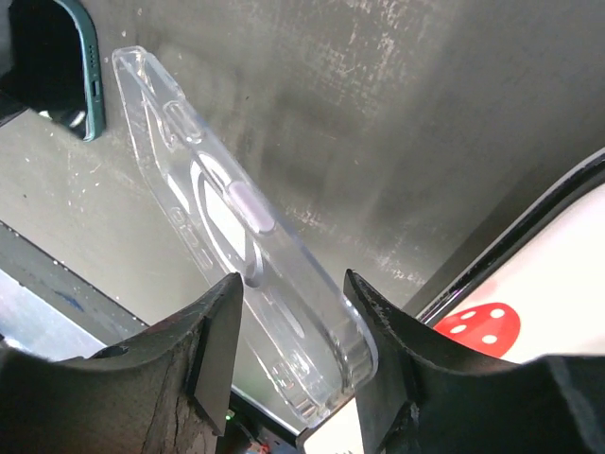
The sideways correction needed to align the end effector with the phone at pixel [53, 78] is 12.2 centimetres left.
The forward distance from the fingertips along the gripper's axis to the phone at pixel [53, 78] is 9.8 centimetres.
